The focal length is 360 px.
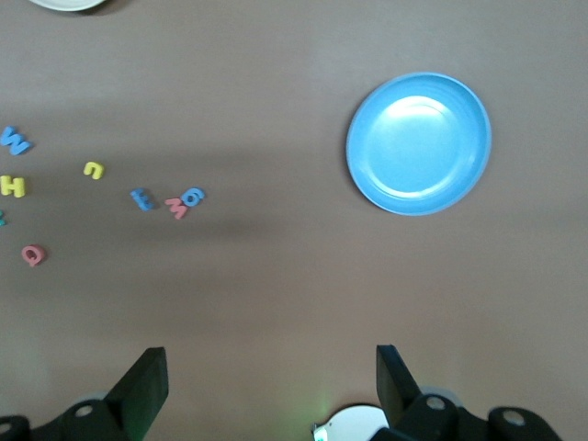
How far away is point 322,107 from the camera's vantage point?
508 mm

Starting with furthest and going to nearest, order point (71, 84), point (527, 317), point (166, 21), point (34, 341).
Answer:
point (34, 341) → point (527, 317) → point (71, 84) → point (166, 21)

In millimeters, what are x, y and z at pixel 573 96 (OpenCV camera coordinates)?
(386, -175, 489)

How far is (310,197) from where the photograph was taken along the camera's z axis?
550 millimetres

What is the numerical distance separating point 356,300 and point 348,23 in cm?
42.2

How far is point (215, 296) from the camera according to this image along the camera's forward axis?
2.012ft

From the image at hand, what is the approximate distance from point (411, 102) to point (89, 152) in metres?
0.485

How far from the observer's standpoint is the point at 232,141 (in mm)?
528

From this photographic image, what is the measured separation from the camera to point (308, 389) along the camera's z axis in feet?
2.195

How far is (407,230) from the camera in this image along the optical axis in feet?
1.840

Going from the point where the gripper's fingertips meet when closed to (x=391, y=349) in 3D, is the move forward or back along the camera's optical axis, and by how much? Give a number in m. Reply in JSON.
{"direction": "back", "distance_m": 0.022}

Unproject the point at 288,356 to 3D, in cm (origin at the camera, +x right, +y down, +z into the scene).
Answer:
(-1.3, 24.4, 64.6)

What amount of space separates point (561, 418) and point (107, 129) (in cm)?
94.5

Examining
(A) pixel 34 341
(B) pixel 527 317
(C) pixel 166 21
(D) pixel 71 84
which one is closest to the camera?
(C) pixel 166 21

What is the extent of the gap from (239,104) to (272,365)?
1.505 feet

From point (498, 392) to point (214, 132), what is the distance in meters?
0.681

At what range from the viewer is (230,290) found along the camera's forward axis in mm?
609

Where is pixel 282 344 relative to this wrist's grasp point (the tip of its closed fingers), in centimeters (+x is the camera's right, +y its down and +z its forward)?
(-1.3, 16.2, 47.6)

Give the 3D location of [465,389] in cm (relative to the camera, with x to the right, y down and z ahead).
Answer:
(31.4, 31.0, 65.4)

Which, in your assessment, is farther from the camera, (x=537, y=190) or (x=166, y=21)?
(x=537, y=190)

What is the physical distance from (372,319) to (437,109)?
353 mm

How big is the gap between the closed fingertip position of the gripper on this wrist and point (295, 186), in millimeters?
399

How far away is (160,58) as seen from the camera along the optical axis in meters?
0.496

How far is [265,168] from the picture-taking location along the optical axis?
539 millimetres

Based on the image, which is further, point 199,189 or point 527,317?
point 527,317

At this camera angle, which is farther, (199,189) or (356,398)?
(356,398)

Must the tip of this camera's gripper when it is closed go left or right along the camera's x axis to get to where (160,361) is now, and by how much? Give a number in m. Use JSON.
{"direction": "left", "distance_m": 0.044}
